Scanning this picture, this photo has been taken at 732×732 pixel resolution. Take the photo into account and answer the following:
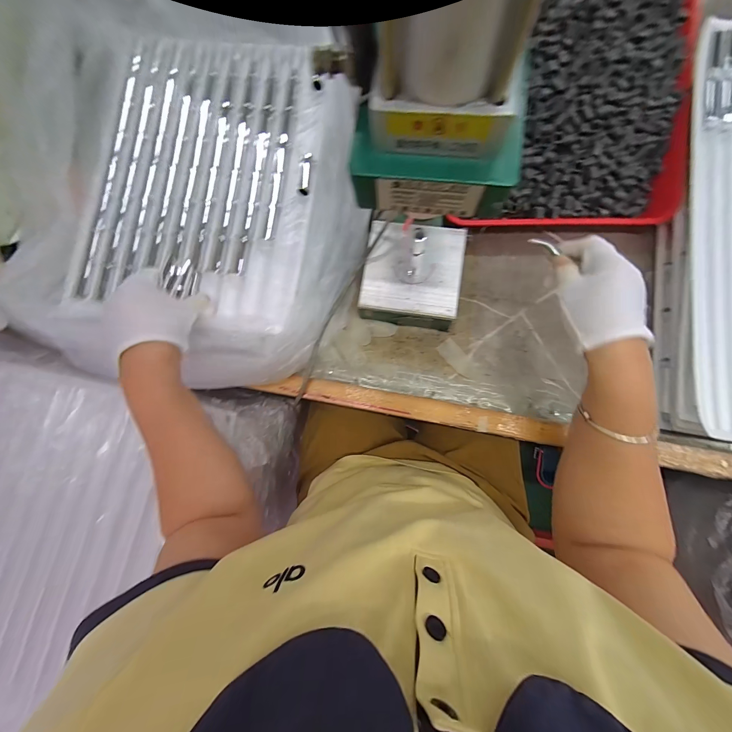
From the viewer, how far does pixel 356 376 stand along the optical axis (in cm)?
42.4

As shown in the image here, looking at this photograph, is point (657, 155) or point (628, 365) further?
point (657, 155)

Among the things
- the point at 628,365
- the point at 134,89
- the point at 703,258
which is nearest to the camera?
the point at 628,365

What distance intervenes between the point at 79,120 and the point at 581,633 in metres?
0.73

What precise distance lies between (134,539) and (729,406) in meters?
0.69

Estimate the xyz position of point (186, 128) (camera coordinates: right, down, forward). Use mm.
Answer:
(-249, -329, 427)

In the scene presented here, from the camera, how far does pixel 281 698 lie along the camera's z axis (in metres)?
0.14

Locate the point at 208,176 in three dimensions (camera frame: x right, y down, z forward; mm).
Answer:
(-212, -255, 416)

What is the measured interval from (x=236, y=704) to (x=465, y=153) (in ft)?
0.98

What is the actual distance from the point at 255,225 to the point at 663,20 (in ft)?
1.80

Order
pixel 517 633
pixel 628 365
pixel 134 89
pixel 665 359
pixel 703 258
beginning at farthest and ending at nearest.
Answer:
1. pixel 134 89
2. pixel 665 359
3. pixel 703 258
4. pixel 628 365
5. pixel 517 633

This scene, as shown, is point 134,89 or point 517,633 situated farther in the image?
point 134,89

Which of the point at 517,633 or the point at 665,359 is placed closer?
the point at 517,633

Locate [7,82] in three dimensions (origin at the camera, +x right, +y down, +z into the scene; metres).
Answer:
(-0.420, -0.332, 0.361)

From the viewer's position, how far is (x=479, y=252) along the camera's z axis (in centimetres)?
44.6

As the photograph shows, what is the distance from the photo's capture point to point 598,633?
18.3 centimetres

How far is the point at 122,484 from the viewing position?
0.40 m

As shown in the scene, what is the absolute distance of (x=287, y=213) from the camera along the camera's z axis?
15.88 inches

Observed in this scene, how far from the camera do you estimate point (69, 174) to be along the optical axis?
0.41 metres

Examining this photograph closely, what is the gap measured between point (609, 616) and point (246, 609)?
0.752ft

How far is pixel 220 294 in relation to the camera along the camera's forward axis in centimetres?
39.1

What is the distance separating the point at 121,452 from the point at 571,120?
71.0cm

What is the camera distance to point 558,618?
188 millimetres
